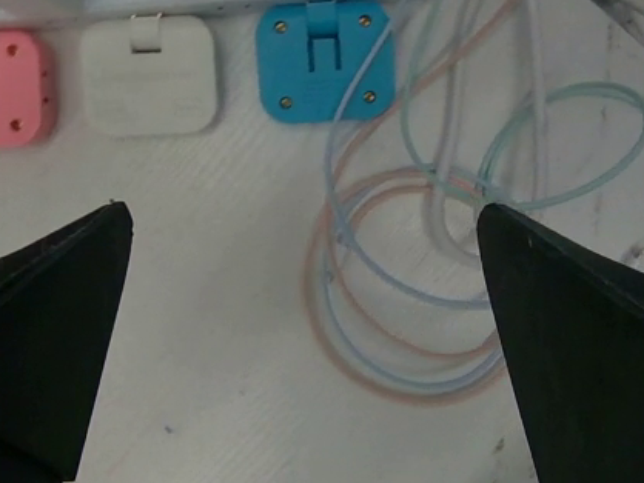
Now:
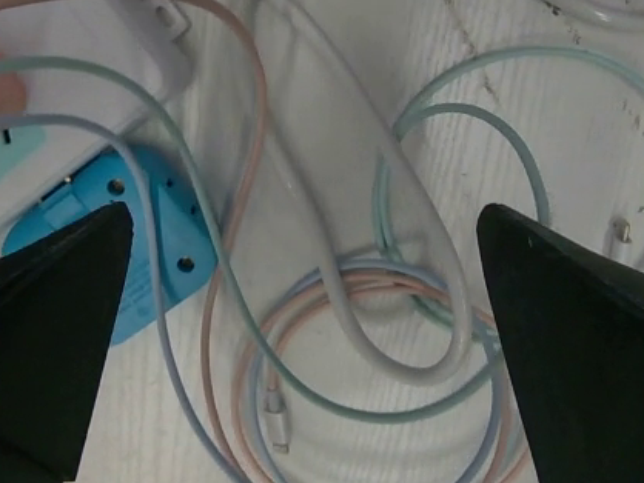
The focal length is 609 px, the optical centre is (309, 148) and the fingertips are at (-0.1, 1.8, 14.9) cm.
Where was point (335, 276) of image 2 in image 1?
[446, 175]
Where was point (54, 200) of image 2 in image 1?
[317, 6]
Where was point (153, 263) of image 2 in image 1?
[353, 83]
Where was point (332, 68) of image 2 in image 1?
[528, 38]
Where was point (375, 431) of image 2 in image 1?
[401, 298]
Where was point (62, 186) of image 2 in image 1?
[329, 1]
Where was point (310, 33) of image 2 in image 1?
[531, 6]
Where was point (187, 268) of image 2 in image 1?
[368, 100]
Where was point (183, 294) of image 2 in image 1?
[352, 116]
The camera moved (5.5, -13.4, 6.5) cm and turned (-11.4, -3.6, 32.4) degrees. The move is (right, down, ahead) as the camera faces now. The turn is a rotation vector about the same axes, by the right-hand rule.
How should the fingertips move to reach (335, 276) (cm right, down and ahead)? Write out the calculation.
Same point in image 1: (446, 175)
Lens distortion: small
Corrected for the turn = (446, 175) rotated by (11.4, 3.6, -32.4) degrees = (447, -33)
Disparity in y = -33 − 276 = -309 px
Pixels from centre = -33 − 148 = -181 px
Depth = (focal length × move down − pixels from centre × move ahead) / disparity = (609 × (-13.4) − (-181) × 6.5) / (-309) = (-8160.6 − (-1176.5)) / (-309) = -6984.1 / (-309) = 22.6 cm
Right of the camera = (x − centre x) × depth / focal length = (335 − 309) × 22.6 / 609 = 1.0 cm
Down from the camera = (y − centre y) × depth / focal length = (276 − 148) × 22.6 / 609 = 4.8 cm
From the fingertips = (right, down, depth) − fingertips = (1.0, 4.8, 22.6) − (-0.1, 1.8, 14.9) = (1.1, 3.0, 7.7) cm
Between the fingers? no
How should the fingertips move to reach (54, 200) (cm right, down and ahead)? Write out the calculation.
Same point in image 1: (317, 6)
Lens distortion: small
Corrected for the turn = (317, 6) rotated by (11.4, 3.6, -32.4) degrees = (238, -114)
Disparity in y = -114 − 200 = -314 px
Pixels from centre = -114 − 148 = -262 px
Depth = (focal length × move down − pixels from centre × move ahead) / disparity = (609 × (-13.4) − (-262) × 6.5) / (-314) = (-8160.6 − (-1703)) / (-314) = -6457.6 / (-314) = 20.6 cm
Right of the camera = (x − centre x) × depth / focal length = (54 − 309) × 20.6 / 609 = -8.6 cm
Down from the camera = (y − centre y) × depth / focal length = (200 − 148) × 20.6 / 609 = 1.8 cm
From the fingertips = (right, down, depth) − fingertips = (-8.6, 1.8, 20.6) − (-0.1, 1.8, 14.9) = (-8.5, 0.0, 5.7) cm
Between the fingers? no
